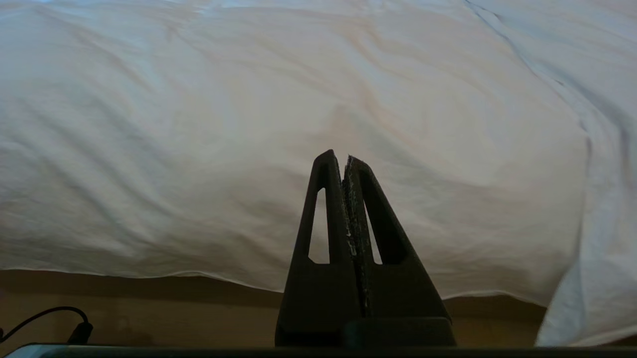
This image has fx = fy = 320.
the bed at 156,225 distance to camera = 37.5 centimeters
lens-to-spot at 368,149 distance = 36.1 centimeters
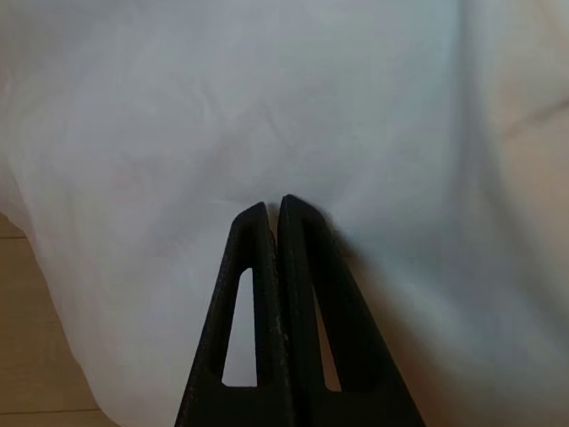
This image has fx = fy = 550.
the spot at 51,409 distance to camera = 56.4 centimeters
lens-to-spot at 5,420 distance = 55.4 centimeters
